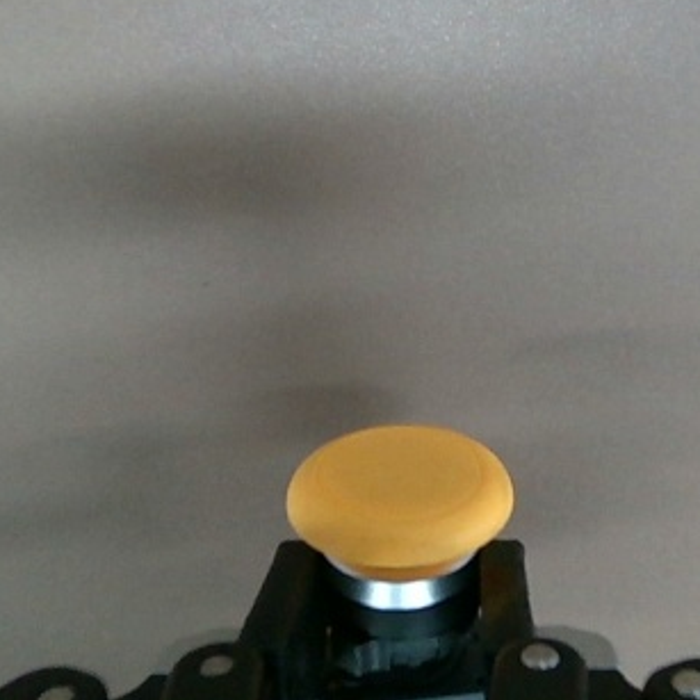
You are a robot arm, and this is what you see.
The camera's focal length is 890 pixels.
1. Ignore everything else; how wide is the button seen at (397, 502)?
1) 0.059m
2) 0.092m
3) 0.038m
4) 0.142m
3
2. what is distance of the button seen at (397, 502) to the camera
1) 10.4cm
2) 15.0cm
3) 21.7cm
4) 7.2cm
2
